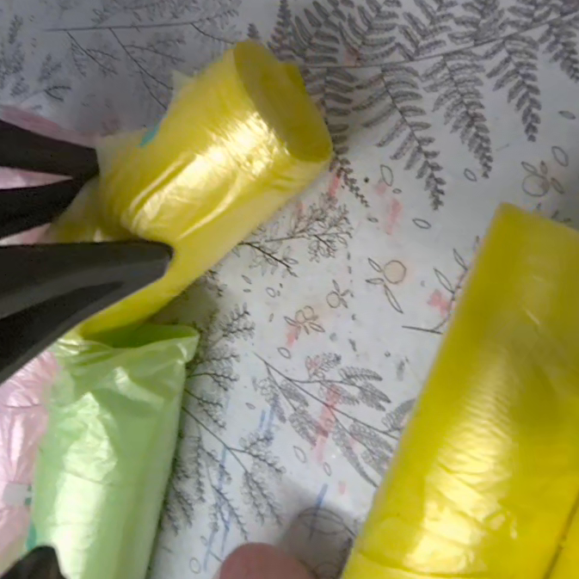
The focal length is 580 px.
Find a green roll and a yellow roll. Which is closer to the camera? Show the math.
Green roll: pixel (114, 393), depth ≈ 21.9 cm
Yellow roll: pixel (556, 311), depth ≈ 13.7 cm
Compare the depths: 13.7 < 21.9
Closer: yellow roll
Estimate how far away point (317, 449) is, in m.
0.22
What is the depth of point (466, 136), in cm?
19.7
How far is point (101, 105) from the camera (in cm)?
30.5
